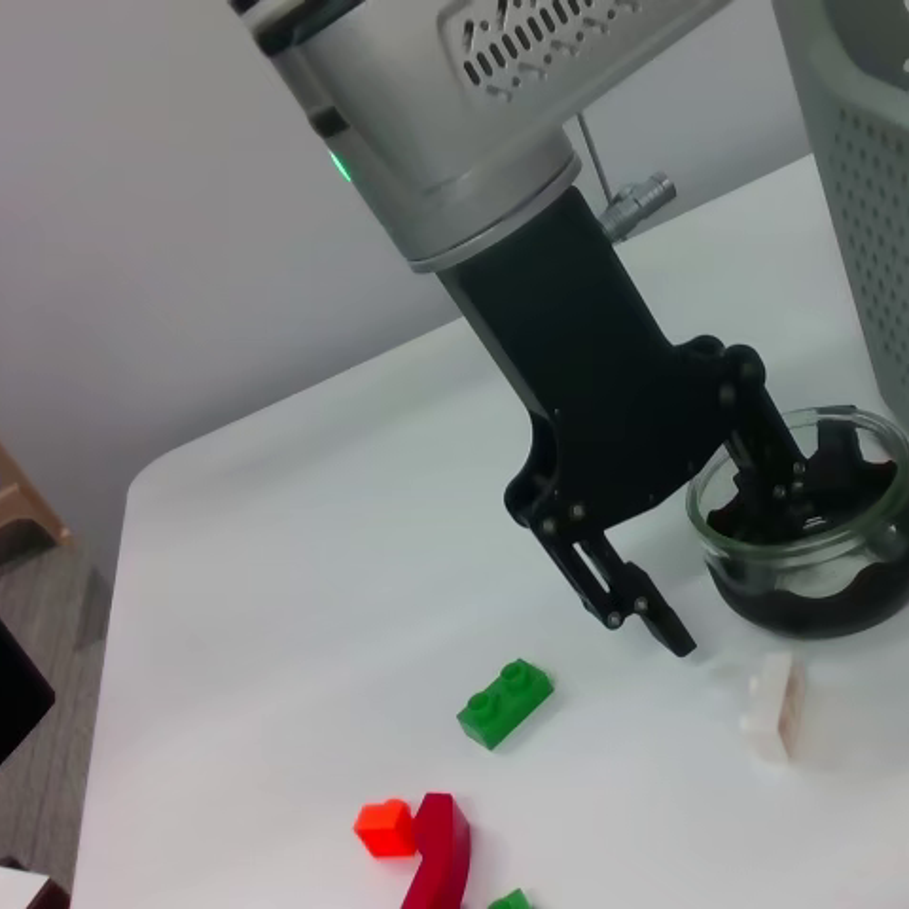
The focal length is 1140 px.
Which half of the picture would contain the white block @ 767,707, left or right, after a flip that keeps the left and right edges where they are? right
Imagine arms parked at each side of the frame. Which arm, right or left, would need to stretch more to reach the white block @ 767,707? left
